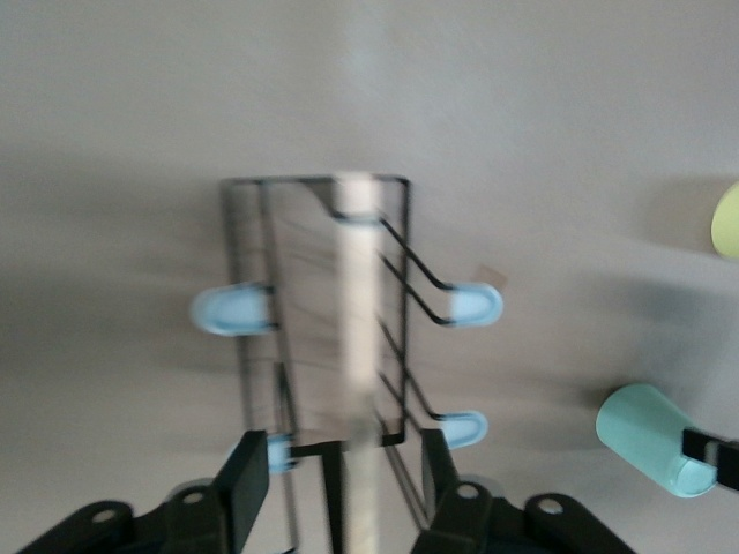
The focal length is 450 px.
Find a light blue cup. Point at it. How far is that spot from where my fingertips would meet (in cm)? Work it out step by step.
Where the fingertips would meet: at (345, 451), depth ≈ 16.4 cm
Light blue cup: at (640, 424), depth ≈ 39.9 cm
Ahead = object depth - fingertip depth = 39.9 - 16.4 = 23.5 cm
Right of the fingertips ≈ 25.0 cm
Down from the fingertips ≈ 6.6 cm
Total distance = sqrt(ahead^2 + right^2 + down^2) = sqrt(23.5^2 + 25.0^2 + 6.6^2) = 34.9 cm
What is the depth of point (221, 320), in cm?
18.4
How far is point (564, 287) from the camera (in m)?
0.391
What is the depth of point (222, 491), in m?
0.120
